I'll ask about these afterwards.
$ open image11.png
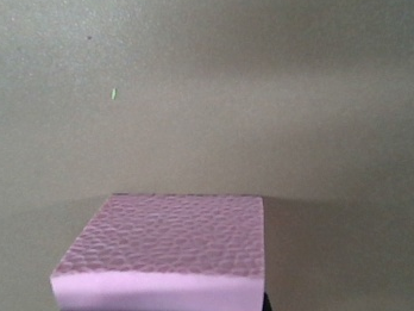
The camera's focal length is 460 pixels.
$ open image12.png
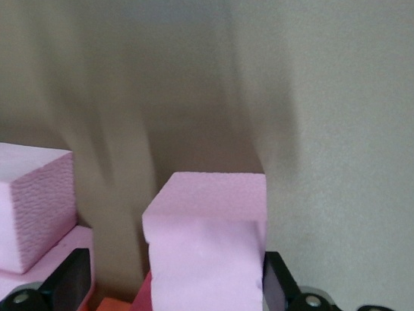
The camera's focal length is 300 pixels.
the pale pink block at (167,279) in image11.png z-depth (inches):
5.0
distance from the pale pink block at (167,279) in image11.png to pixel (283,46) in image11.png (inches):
3.5
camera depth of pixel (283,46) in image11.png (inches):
6.4
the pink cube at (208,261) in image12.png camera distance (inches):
5.5
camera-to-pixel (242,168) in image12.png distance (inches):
7.5
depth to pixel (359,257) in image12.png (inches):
7.7
